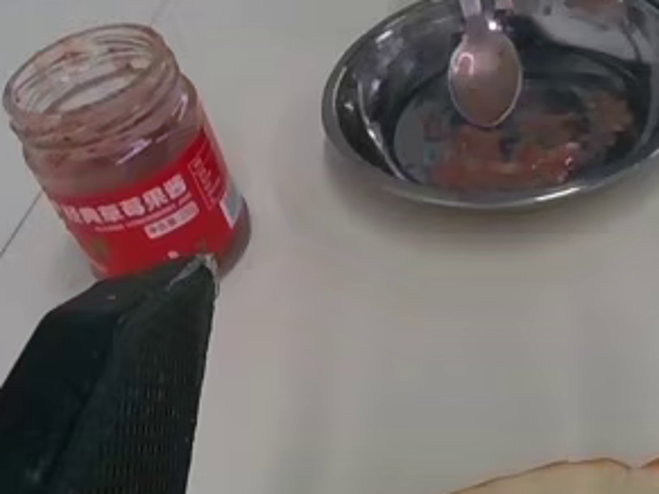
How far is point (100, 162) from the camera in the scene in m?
0.284

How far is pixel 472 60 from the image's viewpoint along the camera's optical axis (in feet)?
1.118

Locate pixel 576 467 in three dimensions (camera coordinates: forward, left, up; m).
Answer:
(0.223, -0.062, -0.056)

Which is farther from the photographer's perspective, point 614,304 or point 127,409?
point 614,304

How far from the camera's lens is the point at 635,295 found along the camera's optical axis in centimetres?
27.7

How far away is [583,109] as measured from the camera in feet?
1.093

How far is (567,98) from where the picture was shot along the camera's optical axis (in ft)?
1.119

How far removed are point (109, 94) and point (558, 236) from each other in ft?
0.511

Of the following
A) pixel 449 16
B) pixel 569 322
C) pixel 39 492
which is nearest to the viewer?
pixel 39 492

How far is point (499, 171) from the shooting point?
31.7 cm

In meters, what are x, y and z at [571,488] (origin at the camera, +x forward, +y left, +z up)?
(0.220, -0.060, -0.060)

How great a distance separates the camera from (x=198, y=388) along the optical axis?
0.100 metres

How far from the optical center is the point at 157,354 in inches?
3.36

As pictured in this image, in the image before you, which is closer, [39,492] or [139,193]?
[39,492]

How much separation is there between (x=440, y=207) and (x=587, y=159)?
0.191 feet

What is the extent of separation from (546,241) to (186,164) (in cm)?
12.2

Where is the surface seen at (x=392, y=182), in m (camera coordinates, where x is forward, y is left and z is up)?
(0.304, -0.022, 0.022)

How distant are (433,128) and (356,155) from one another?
0.044 m

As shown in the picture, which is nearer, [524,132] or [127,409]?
[127,409]

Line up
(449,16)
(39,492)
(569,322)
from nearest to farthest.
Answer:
1. (39,492)
2. (569,322)
3. (449,16)

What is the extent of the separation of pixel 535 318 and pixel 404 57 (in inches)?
5.33

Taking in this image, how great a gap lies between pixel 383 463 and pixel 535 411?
46 millimetres

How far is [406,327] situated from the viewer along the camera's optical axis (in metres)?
0.293
